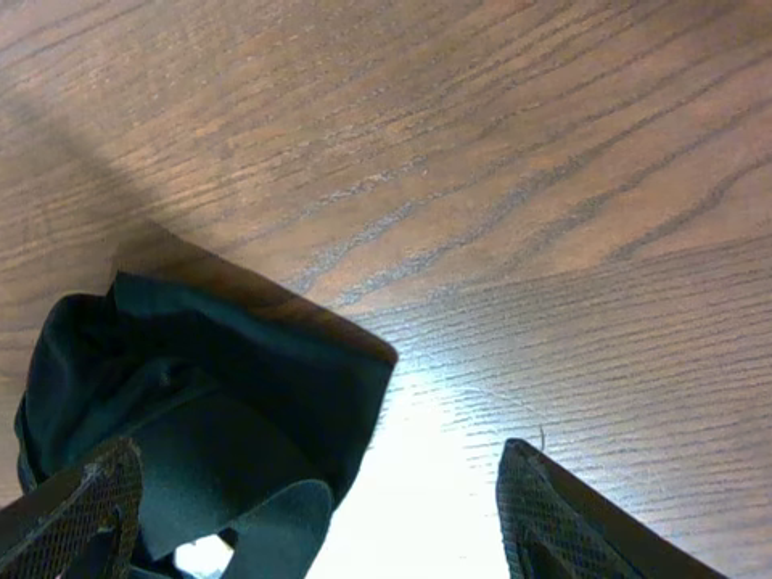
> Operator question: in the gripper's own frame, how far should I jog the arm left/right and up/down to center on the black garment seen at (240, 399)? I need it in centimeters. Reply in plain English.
It's 4.0 cm to the left and 8.7 cm down in the gripper's frame.
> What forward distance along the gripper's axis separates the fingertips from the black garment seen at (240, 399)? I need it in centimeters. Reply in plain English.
Approximately 14.0 cm.
